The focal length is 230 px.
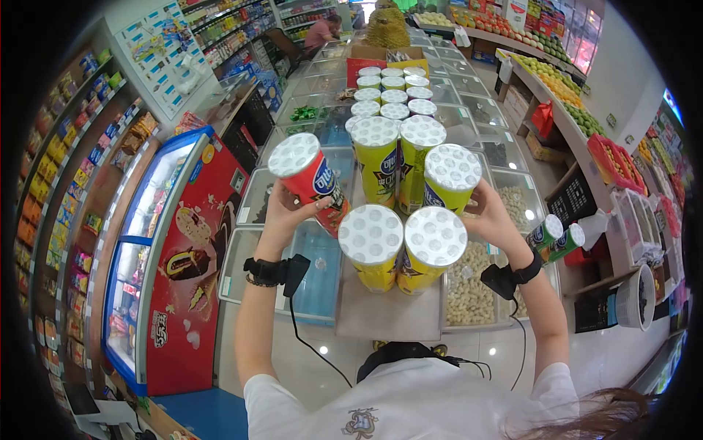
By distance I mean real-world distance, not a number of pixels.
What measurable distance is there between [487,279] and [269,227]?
13.68 inches

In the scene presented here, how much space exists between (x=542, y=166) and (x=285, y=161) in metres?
2.593

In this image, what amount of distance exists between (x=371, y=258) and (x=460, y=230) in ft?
0.344

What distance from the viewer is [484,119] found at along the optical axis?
3.348 feet

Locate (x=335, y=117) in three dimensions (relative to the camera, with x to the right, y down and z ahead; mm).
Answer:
(-103, -587, 991)

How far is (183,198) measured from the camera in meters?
1.059

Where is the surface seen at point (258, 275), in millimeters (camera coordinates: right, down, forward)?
(-147, 58, 313)

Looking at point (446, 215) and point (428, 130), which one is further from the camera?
point (428, 130)

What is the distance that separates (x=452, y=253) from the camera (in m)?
0.224

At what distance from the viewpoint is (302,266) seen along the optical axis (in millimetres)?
354

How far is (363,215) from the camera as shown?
255 mm

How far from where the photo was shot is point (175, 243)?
1.006 m

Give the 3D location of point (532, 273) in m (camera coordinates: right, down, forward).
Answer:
(0.261, 0.054, 0.255)

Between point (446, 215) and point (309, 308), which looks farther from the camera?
point (309, 308)

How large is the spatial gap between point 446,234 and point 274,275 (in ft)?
0.826

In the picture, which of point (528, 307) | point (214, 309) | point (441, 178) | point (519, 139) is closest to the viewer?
point (441, 178)

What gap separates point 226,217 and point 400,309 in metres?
1.544

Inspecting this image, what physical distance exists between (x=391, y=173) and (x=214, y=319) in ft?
5.139

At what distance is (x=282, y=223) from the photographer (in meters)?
0.309

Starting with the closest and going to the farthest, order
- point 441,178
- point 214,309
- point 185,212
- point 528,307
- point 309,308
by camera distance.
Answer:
point 441,178 → point 528,307 → point 309,308 → point 185,212 → point 214,309

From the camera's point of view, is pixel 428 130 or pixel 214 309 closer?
pixel 428 130

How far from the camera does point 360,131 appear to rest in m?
0.312

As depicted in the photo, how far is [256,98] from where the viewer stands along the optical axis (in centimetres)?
172.0
